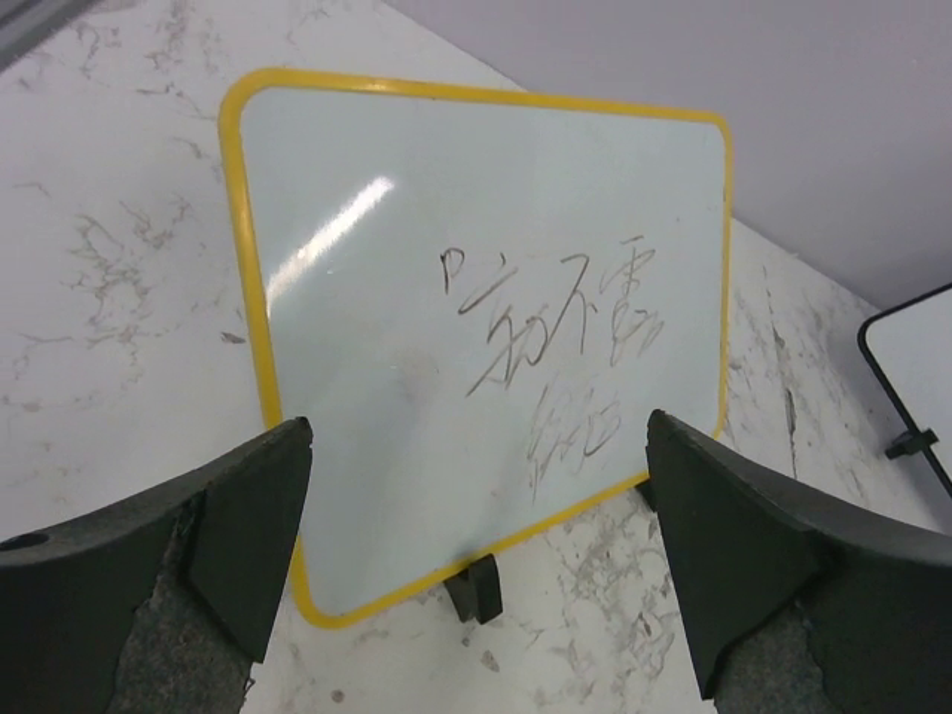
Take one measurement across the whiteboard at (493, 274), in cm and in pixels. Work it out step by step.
Real span ~ 21.0 cm
Edge pixels: (466, 88), (532, 531)
Span in the image = sqrt((532 - 466)**2 + (531 - 88)**2) = 448 px
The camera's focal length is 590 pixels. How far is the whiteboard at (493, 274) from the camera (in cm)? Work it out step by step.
Depth = focal length * real span / span in the image = 590 * 21.0 / 448 = 27.7 cm
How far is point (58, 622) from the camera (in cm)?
6.2
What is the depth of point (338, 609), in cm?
23.3
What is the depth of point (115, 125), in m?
0.332
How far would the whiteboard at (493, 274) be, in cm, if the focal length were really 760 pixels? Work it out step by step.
Depth = focal length * real span / span in the image = 760 * 21.0 / 448 = 35.6 cm
